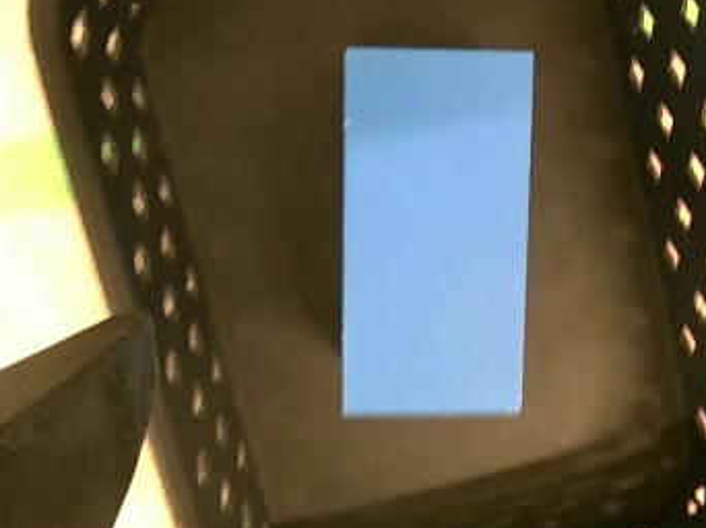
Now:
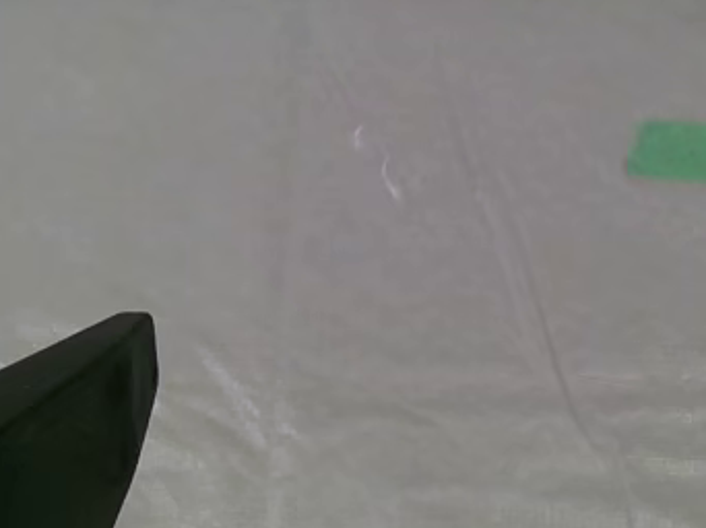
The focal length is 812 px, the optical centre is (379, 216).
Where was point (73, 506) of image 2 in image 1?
on the gripper
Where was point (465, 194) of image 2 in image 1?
out of view
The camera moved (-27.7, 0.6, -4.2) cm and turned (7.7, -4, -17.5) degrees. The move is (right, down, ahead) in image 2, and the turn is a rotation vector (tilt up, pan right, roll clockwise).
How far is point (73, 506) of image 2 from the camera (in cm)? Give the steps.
In image 1: it moves with the camera, so can't triangulate
Depth ≈ 8.3 cm
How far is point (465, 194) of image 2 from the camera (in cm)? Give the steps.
In image 1: out of view, so can't triangulate
Depth ≈ 26.7 cm
